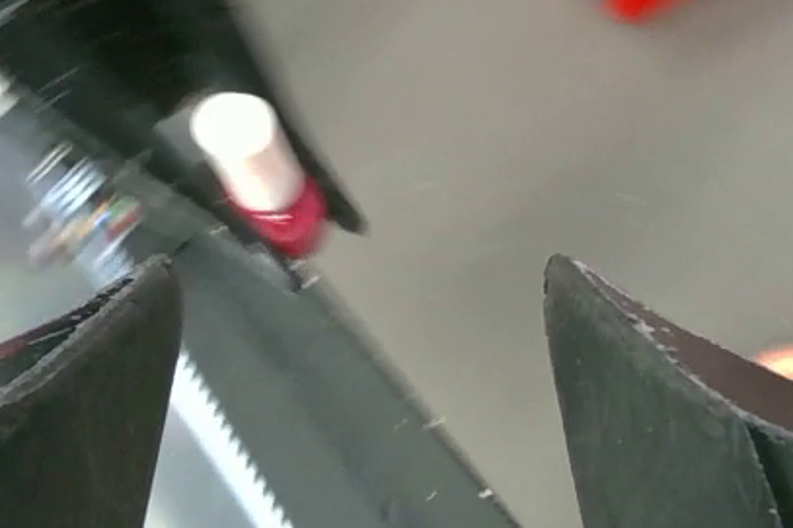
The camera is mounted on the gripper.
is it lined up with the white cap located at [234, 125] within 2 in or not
Yes.
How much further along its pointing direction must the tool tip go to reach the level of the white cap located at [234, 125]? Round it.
0.04 m.
